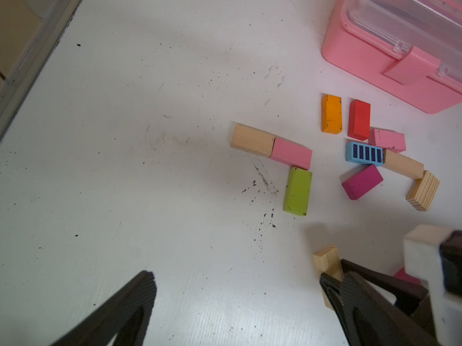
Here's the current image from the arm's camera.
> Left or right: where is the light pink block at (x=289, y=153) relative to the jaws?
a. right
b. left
a
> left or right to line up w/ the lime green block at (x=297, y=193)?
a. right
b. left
a
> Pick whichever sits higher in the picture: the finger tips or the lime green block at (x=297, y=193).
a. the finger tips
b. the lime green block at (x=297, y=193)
b
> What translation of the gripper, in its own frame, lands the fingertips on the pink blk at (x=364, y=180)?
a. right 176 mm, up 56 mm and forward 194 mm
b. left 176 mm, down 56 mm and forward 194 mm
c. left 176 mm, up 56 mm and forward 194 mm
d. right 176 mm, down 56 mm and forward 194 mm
d
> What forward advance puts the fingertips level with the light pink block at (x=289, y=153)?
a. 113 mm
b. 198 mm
b
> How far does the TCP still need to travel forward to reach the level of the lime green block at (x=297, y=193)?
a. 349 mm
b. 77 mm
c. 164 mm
c
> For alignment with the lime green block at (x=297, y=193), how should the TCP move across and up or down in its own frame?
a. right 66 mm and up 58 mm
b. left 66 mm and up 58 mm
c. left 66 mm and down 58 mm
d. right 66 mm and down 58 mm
d
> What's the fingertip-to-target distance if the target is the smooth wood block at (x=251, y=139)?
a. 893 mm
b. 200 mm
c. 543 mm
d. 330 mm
b
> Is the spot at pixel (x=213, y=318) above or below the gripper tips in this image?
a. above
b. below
b
